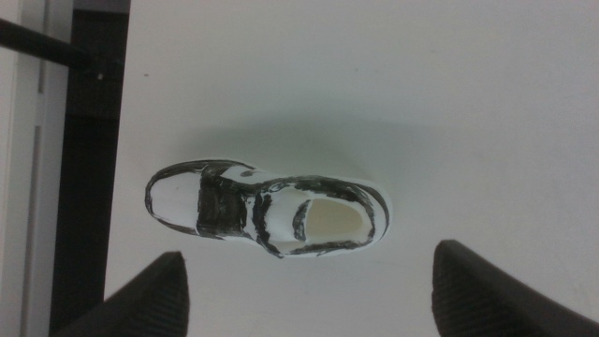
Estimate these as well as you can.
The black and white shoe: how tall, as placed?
Roughly 7.7 centimetres.
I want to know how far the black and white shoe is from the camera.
Roughly 24.3 centimetres.
